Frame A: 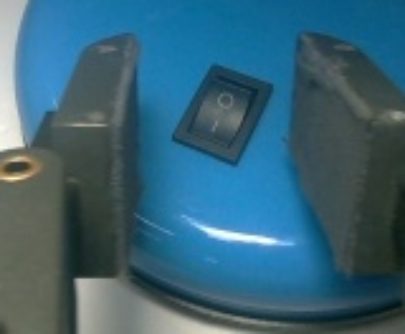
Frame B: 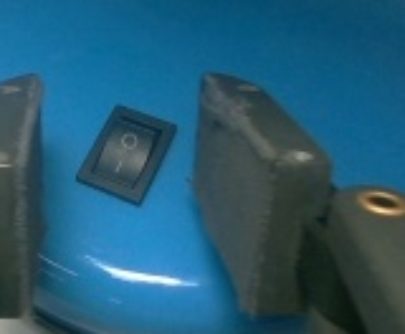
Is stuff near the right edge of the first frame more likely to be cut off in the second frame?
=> no
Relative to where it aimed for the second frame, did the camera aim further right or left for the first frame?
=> left
